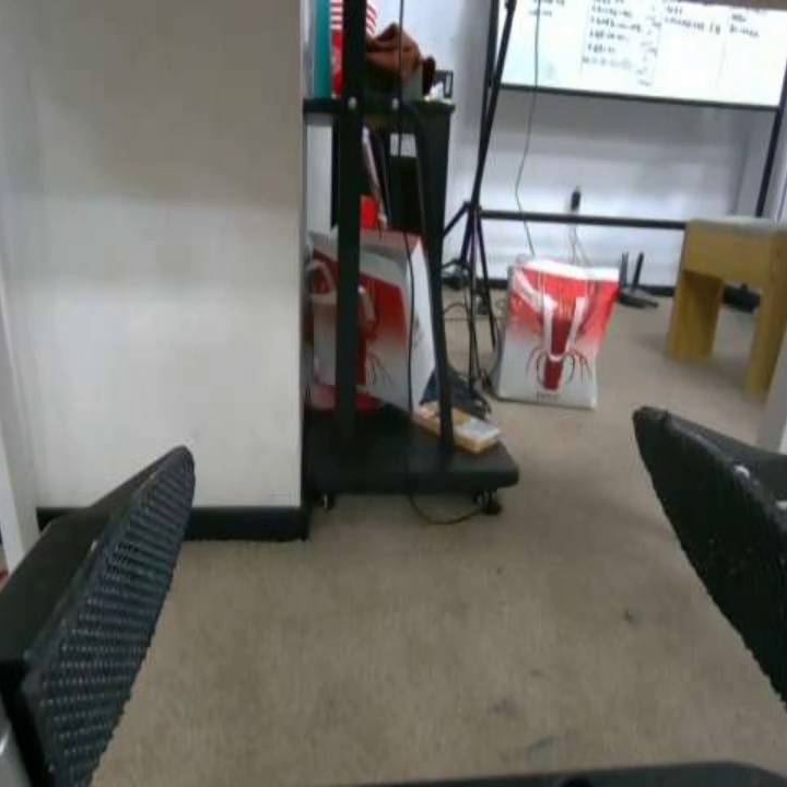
The 3D distance between the bag near (561, 304) and the whiteboard near (678, 50) comes to 5.9 feet.
In reality, the bag near (561, 304) is 0.9 feet wide.
